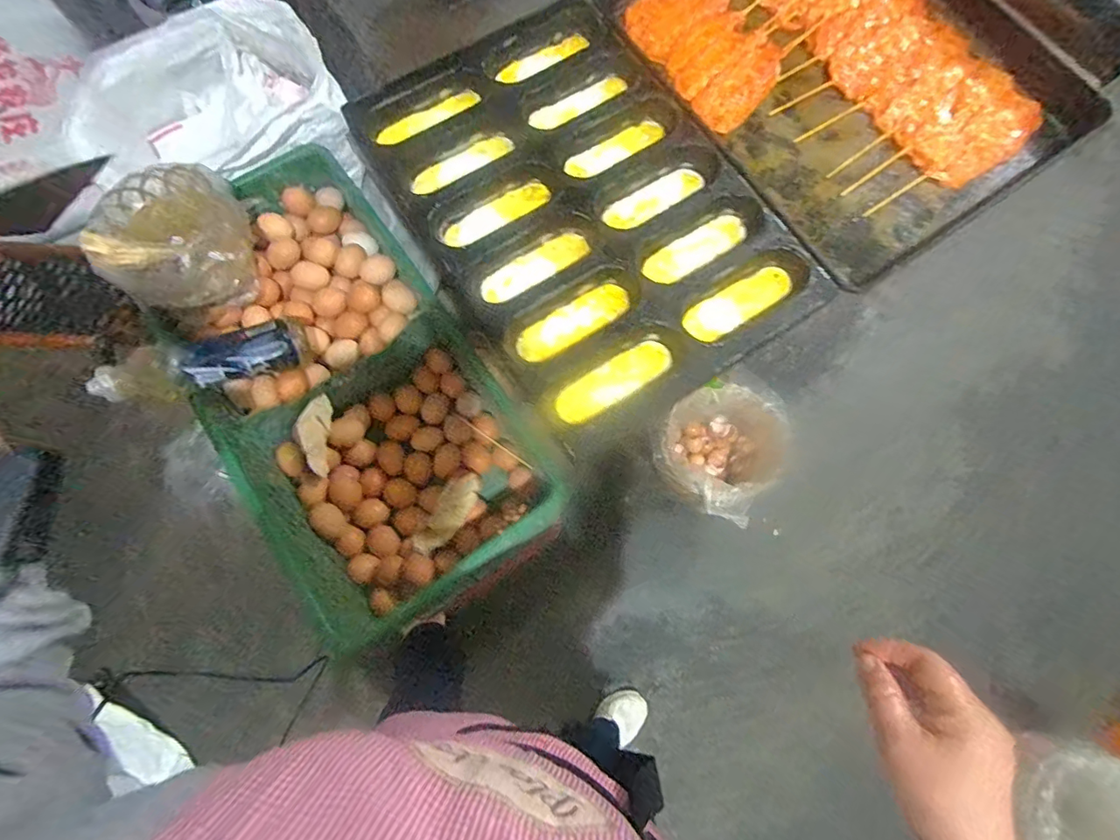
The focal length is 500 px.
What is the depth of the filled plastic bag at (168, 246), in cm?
65.4
